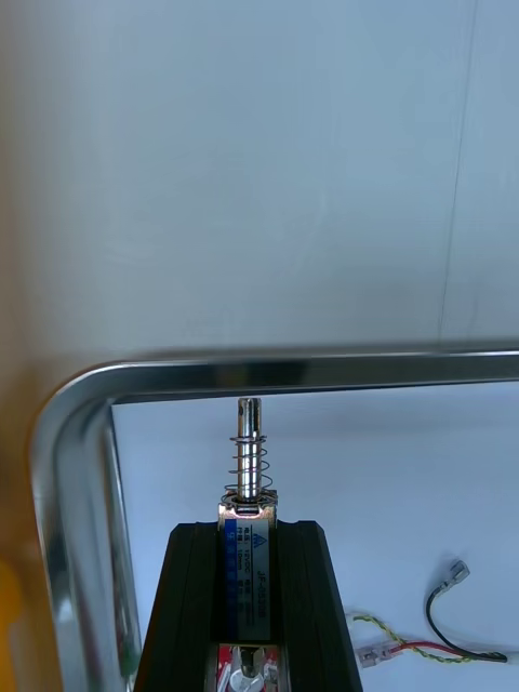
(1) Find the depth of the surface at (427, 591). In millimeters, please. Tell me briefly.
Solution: It's roughly 218 mm from the lens.
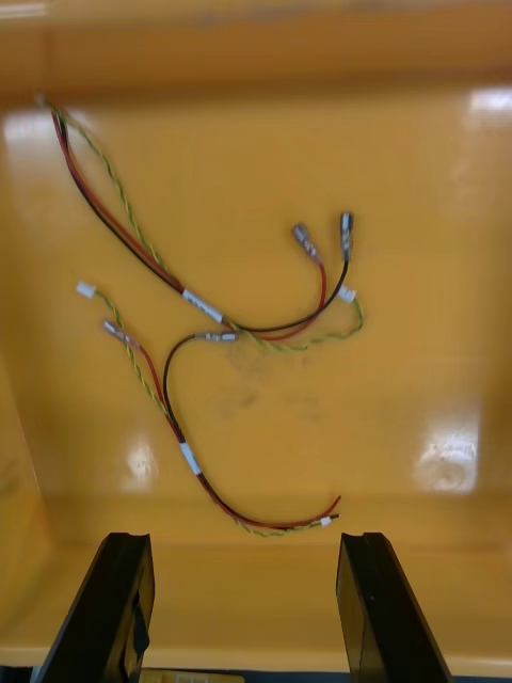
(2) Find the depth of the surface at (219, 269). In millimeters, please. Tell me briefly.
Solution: It's roughly 209 mm from the lens.
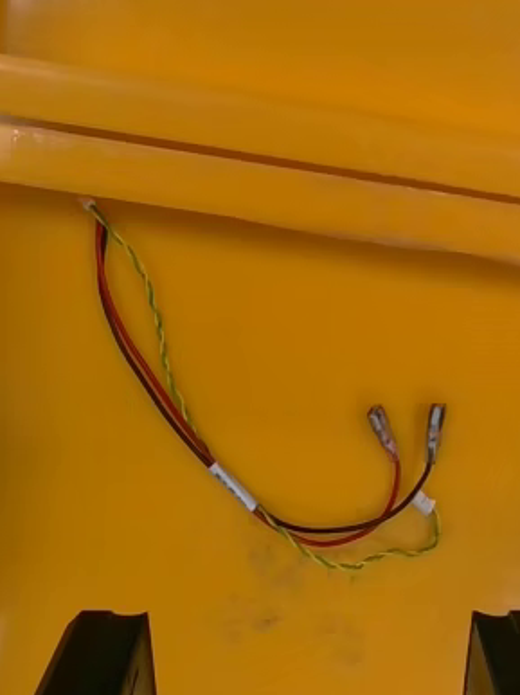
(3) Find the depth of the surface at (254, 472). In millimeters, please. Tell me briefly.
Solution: It's roughly 272 mm from the lens.
